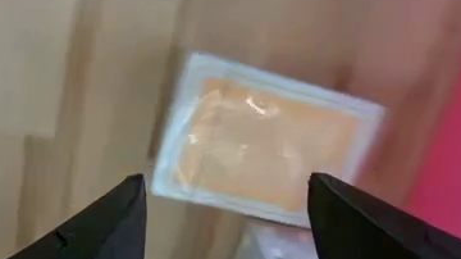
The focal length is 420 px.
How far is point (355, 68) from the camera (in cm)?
19.6
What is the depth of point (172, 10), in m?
0.181
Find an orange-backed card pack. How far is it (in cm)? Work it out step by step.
Pixel: (263, 128)
Edge pixels: (168, 120), (356, 175)
Span in the image = sqrt((356 - 168)^2 + (175 - 120)^2) = 196 px
Actual span: about 9.1 cm
Distance = focal length * actual span / span in the image = 420 * 9.1 / 196 = 19.5 cm
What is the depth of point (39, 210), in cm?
20.5
